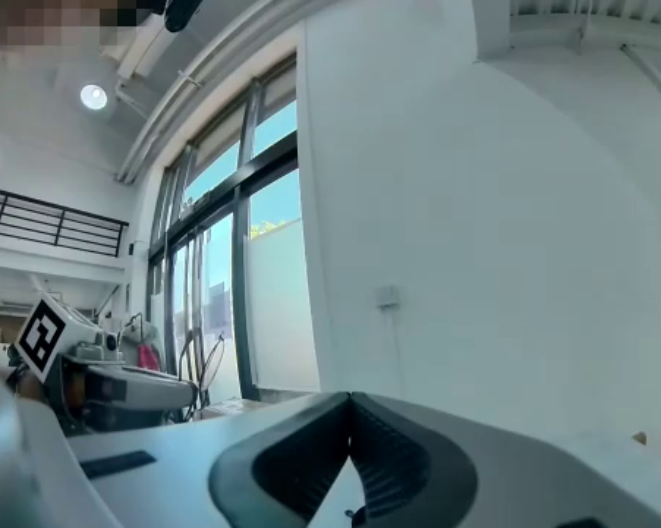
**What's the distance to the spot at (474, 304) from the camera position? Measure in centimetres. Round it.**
69 cm

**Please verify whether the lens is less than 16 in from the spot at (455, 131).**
No

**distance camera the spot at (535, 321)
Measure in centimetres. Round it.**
56 cm

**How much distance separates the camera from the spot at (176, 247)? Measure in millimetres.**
2679 mm

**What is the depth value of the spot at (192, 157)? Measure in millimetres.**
3193 mm

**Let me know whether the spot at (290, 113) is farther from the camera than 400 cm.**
No

